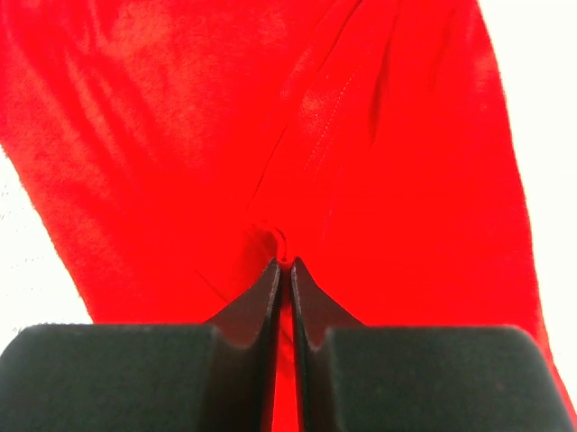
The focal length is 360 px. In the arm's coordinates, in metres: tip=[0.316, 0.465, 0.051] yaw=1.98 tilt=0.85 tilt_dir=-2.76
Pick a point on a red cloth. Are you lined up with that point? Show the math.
Red cloth: pixel (191, 141)
Going straight down, the gripper lands at: (284, 257)
Error right in the image ≈ -0.045 m
Error up in the image ≈ 0.057 m
Image right, in the arm's axes = (cos(yaw), sin(yaw)) = (cos(1.98), sin(1.98)) = (-0.398, 0.917)
Image up, in the arm's axes = (-sin(yaw), cos(yaw)) = (-0.917, -0.398)
Move = error right × image right + error up × image up = -0.045 × (-0.398, 0.917) + 0.057 × (-0.917, -0.398) = (-0.034, -0.064) m
New position = tip + move = (0.316, 0.465) + (-0.034, -0.064) = (0.282, 0.401) m
Distance to move = √((-0.034)² + (-0.064)²) = 0.072 m
Lined up (within 0.02 m)? 0.072 ≥ 0.02, so no
